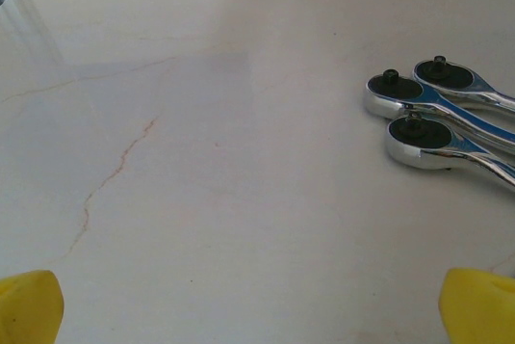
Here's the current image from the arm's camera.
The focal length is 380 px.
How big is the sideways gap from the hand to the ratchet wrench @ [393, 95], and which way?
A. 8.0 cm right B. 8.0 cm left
A. 8.0 cm right
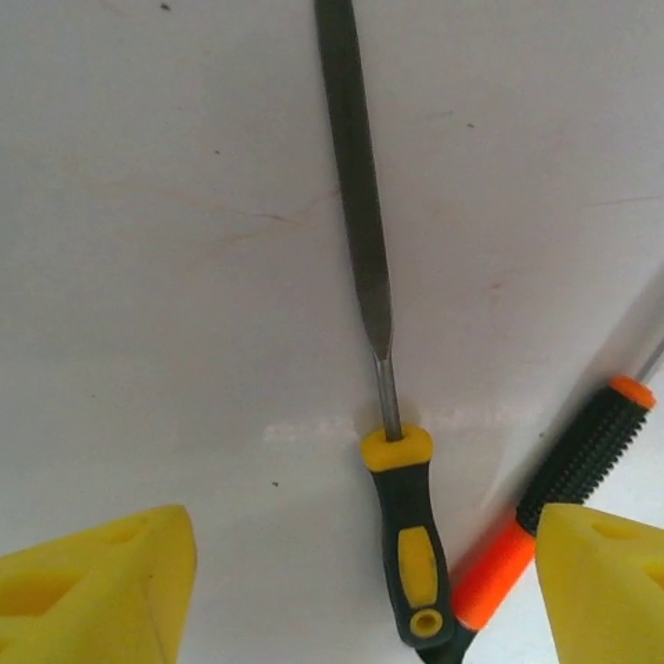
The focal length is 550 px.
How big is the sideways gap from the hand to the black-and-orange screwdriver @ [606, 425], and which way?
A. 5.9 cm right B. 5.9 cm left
A. 5.9 cm right
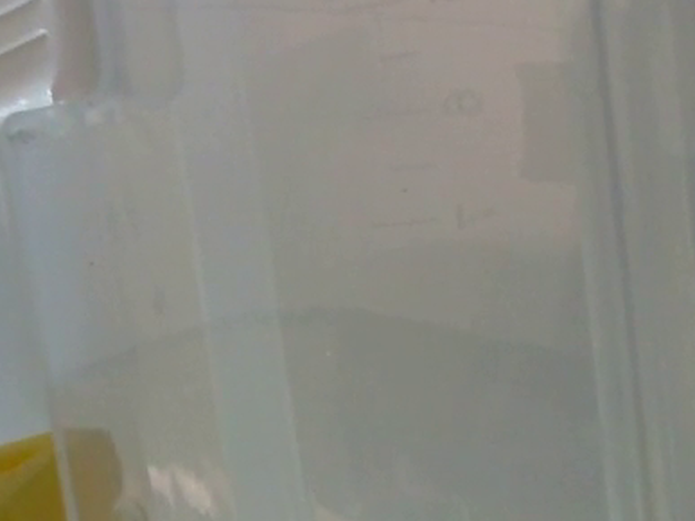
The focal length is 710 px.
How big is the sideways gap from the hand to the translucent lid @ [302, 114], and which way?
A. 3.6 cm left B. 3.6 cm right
A. 3.6 cm left
